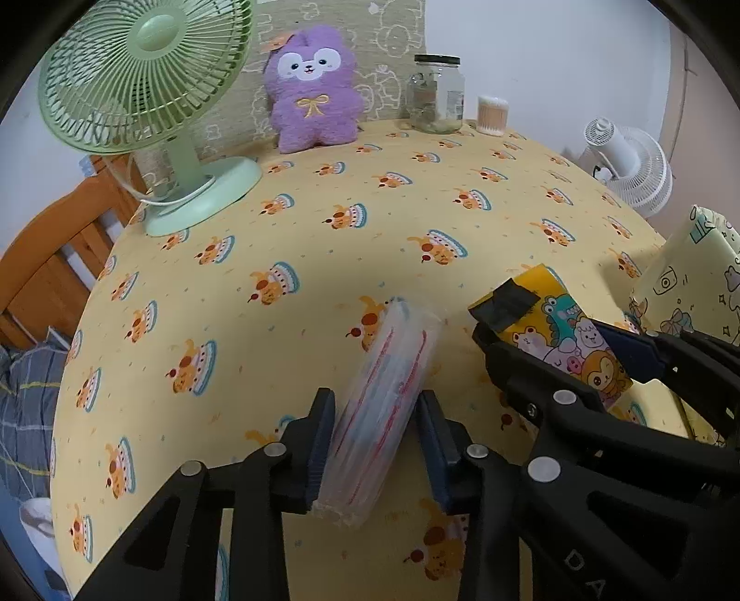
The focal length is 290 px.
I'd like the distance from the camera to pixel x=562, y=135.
Around 20.1 inches.
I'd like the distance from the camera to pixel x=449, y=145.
Around 13.1 inches.
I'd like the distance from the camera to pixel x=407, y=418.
Around 4.2 inches.
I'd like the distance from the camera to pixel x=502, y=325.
Around 4.2 inches.
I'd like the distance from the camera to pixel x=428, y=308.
Around 6.3 inches.
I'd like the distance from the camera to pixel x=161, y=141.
Around 6.5 inches.
